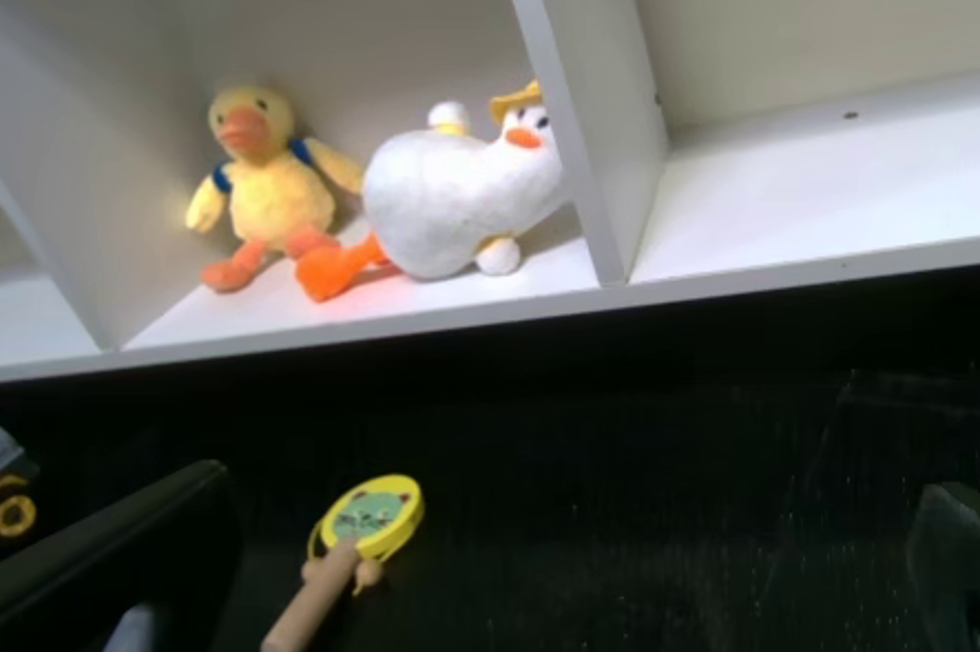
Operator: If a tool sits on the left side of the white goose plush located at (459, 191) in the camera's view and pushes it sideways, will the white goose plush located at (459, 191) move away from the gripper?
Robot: No
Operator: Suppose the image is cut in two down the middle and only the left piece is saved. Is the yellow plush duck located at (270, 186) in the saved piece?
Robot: Yes
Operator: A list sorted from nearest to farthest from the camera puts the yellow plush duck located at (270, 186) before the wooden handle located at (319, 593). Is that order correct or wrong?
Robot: Wrong
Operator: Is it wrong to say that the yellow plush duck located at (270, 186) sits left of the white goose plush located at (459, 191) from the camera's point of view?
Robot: No
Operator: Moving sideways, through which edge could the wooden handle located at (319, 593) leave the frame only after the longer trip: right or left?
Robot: Right
